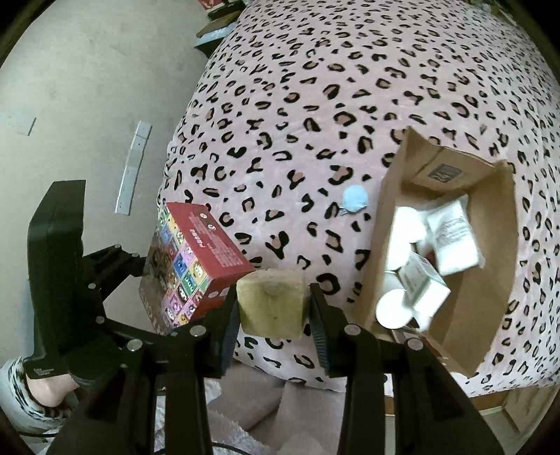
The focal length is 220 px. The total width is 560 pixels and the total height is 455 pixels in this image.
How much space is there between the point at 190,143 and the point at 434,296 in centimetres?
56.1

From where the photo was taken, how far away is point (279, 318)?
11.1 cm

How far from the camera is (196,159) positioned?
0.455m

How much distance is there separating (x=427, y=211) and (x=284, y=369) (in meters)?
0.379

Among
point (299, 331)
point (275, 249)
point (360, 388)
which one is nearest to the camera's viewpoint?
point (360, 388)

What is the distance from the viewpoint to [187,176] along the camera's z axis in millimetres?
459

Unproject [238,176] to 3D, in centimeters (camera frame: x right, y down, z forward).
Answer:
(-7.9, -10.9, 41.4)

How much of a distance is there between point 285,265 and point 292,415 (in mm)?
293

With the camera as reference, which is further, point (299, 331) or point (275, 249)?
point (275, 249)

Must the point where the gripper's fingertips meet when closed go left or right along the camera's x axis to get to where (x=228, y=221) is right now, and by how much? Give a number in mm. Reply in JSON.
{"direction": "left", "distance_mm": 98}

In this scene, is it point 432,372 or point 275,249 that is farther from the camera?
point 275,249

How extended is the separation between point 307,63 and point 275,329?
526mm

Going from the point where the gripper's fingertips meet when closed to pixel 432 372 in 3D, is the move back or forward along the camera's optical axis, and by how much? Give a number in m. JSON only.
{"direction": "back", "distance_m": 0.081}

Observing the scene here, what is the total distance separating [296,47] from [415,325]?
0.649 m

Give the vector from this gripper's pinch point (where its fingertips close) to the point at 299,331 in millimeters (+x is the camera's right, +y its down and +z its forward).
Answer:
(11, 19, -18)

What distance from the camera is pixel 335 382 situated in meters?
0.317

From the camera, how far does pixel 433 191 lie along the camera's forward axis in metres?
0.255

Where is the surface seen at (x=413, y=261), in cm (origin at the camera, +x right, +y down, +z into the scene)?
(18.6, 4.1, 25.1)

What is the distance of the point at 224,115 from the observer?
1.432ft

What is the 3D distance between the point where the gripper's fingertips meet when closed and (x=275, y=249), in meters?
0.253

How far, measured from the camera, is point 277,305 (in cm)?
11.1

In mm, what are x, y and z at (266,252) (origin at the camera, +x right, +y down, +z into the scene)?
(-20, 38, 386)

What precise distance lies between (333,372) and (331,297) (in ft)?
0.938

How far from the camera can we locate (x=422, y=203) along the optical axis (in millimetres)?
281

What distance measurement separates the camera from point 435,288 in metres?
0.182

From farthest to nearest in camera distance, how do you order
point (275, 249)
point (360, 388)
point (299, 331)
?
point (275, 249) → point (299, 331) → point (360, 388)
